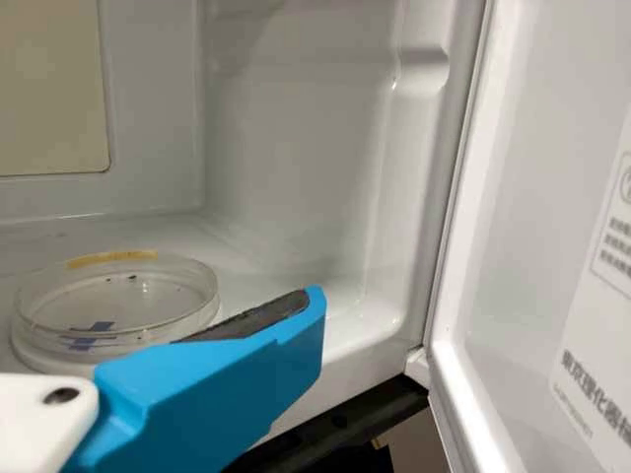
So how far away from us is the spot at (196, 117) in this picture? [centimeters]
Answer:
36.3 centimeters
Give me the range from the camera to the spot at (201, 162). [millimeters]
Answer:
375 millimeters
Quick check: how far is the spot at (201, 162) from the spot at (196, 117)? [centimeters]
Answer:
3.6 centimeters
